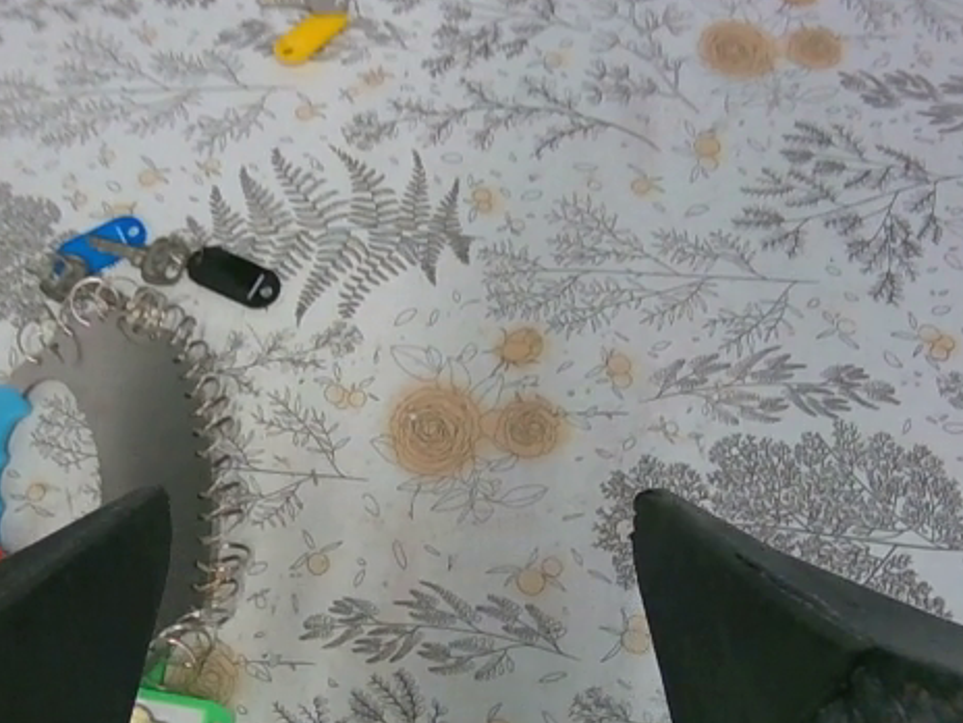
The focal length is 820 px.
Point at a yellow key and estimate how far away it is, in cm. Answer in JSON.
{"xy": [310, 36], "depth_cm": 43.4}
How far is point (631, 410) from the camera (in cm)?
35.8
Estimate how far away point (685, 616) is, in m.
0.12
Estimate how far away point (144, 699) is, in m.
0.31
